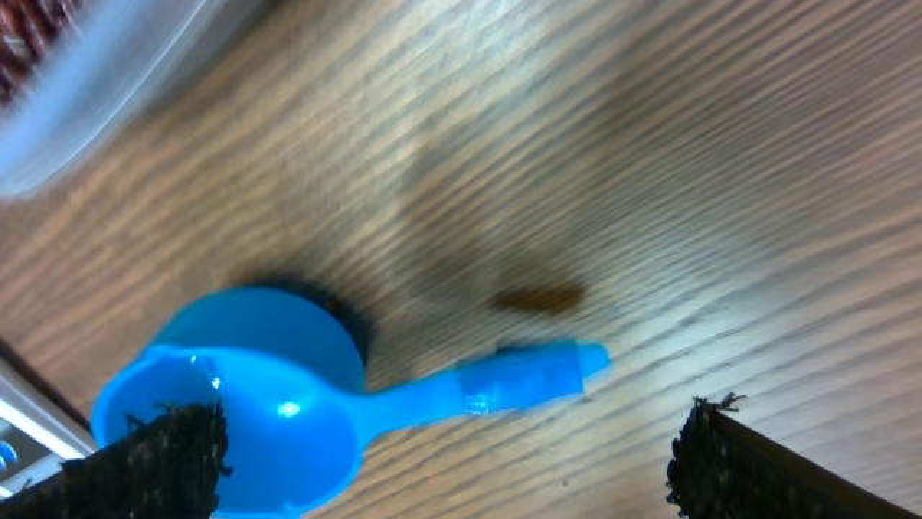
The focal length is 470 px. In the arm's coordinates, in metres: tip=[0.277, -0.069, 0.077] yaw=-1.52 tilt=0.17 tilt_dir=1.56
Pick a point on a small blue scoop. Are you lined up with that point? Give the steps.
Small blue scoop: pixel (254, 351)
Spot straight below the gripper: (497, 258)
Gap right in the picture ≈ -0.072 m
Gap up in the picture ≈ -0.016 m
Picture right, in the arm's axes = (cos(yaw), sin(yaw)) = (cos(-1.52), sin(-1.52)) = (0.051, -0.999)
Picture up, in the arm's axes = (-sin(yaw), cos(yaw)) = (0.999, 0.051)
Move = gap right × picture right + gap up × picture up = -0.072 × (0.051, -0.999) + (-0.016) × (0.999, 0.051) = (-0.020, 0.071) m
Goal = tip + move = (0.277, -0.069) + (-0.020, 0.071) = (0.257, 0.002) m
Distance to move = √((-0.020)² + 0.071²) = 0.074 m
Lined up (within 0.02 m)? 0.074 ≥ 0.02, so no
